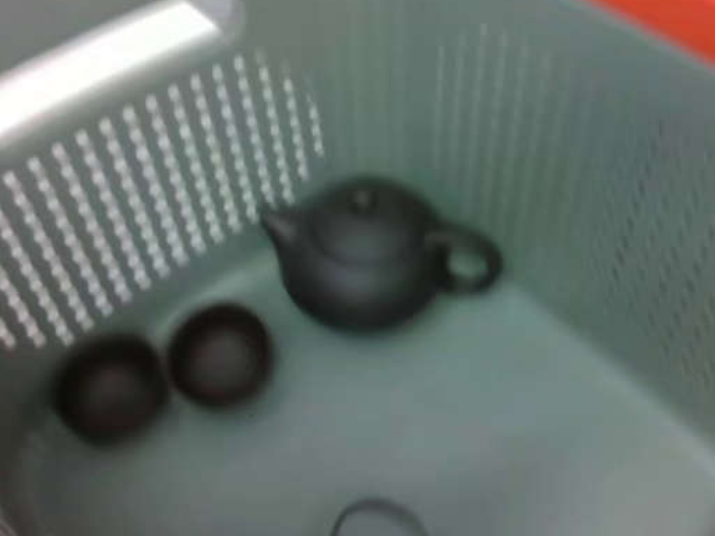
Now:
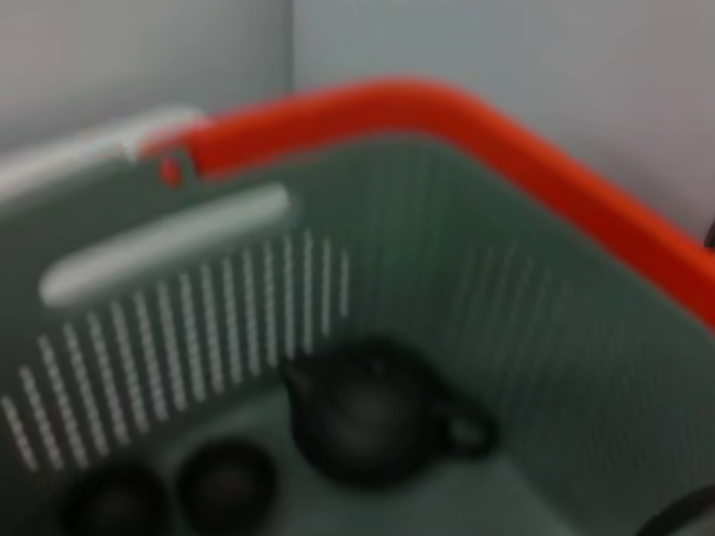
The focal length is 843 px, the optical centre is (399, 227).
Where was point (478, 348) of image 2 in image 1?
[467, 165]
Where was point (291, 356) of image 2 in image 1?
[272, 208]
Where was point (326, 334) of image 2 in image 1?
[305, 180]
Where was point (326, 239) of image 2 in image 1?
[284, 66]
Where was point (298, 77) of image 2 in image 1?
out of view
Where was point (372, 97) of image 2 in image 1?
out of view
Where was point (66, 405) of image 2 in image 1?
[32, 273]
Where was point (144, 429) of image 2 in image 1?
[127, 298]
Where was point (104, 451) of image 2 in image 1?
[87, 324]
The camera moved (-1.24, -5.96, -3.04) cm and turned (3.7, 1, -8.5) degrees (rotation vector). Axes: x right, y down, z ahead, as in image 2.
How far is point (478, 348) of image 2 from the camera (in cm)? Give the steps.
Match in image 1: (467, 165)
Lens distortion: small
Without the rotation = (467, 165) rotated by (-3.7, -1, 8.5) degrees = (456, 229)
Shift in y = 229 − 348 = -119 px
Pixels from centre = 229 − 227 = 2 px
Depth = (focal length × move down − pixels from centre × move ahead) / shift = (843 × (-5.96) − 2 × (-3.04)) / (-119) = (-5024.28 − (-6.08)) / (-119) = -5018.2 / (-119) = 42.2 cm
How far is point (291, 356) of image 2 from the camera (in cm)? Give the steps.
Match in image 1: (272, 208)
Lens distortion: small
Without the rotation = (272, 208) rotated by (-3.7, -1, 8.5) degrees = (257, 243)
Shift in y = 243 − 356 = -113 px
Pixels from centre = 243 − 227 = 16 px
Depth = (focal length × move down − pixels from centre × move ahead) / shift = (843 × (-5.96) − 16 × (-3.04)) / (-113) = (-5024.28 − (-48.64)) / (-113) = -4975.64 / (-113) = 44.0 cm
